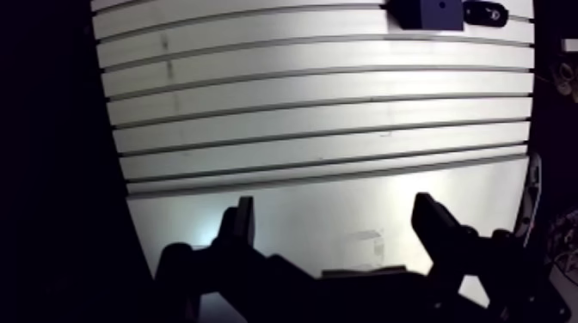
(1) Find which of the spot at x=258, y=174 and the spot at x=428, y=199 lies farther from the camera.
Solution: spot at x=258, y=174
(2) If I drew a straight line from the spot at x=428, y=199 to the spot at x=172, y=56, how long would it be, in centimetres?
Solution: 44.7
(3) Where along the depth axis is the spot at x=416, y=76, counting from the camera, in centimetres?
Solution: 49.4
(4) Compute the depth of the spot at x=506, y=87 in camera coordinates. [centimetres]
Solution: 49.8
